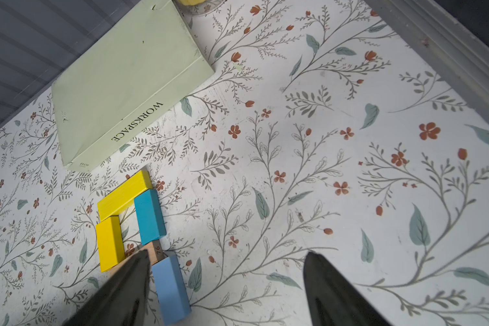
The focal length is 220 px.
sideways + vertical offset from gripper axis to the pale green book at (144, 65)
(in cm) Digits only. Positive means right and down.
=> -13.0, -3.6
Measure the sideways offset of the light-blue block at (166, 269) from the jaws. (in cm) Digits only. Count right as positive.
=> -7.6
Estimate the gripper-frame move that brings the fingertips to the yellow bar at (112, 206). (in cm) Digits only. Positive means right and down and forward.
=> -17.2, 13.2, 18.0
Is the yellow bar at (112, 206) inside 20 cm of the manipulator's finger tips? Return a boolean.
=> false
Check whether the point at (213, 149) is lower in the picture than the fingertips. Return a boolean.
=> false
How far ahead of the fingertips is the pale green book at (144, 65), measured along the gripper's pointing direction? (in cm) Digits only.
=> 27.7
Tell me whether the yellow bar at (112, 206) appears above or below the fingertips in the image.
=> above
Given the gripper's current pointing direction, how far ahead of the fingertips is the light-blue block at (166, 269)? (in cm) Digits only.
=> 10.5
